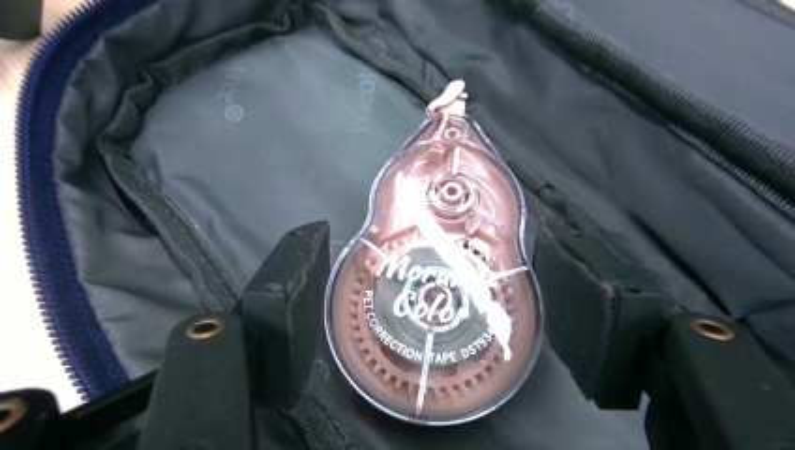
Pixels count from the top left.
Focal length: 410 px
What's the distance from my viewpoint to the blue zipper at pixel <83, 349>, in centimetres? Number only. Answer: 8.4
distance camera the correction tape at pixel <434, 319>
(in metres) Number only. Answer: 0.075
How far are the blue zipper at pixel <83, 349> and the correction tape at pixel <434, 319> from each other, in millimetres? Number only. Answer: 73
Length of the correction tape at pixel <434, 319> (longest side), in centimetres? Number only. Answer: 6.0
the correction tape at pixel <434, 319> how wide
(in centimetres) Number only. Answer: 4.1
